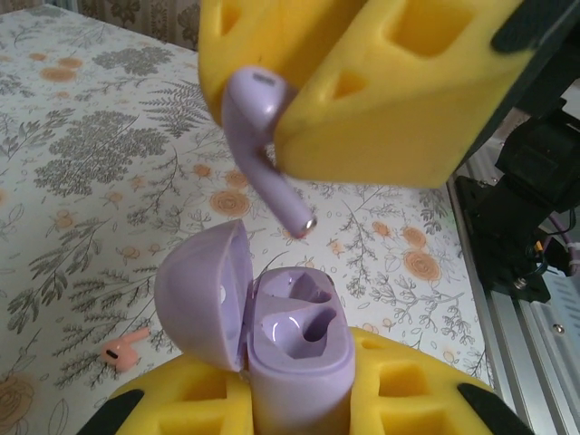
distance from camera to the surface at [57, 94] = 16.3 inches
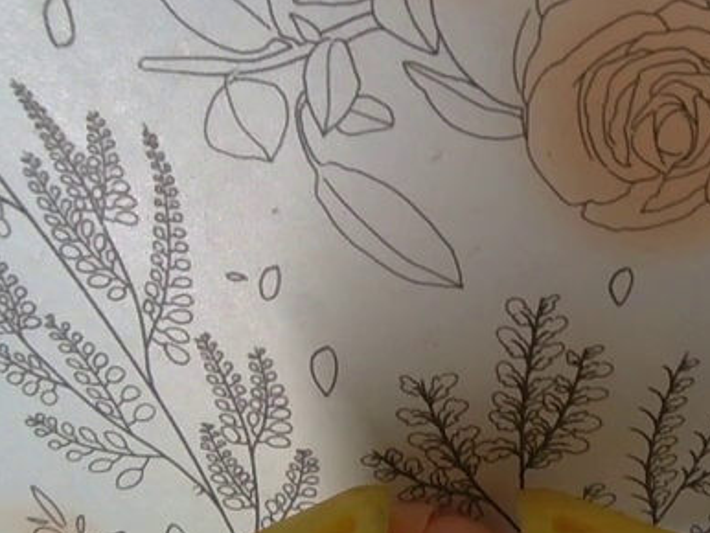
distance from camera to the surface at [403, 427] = 3.6 inches
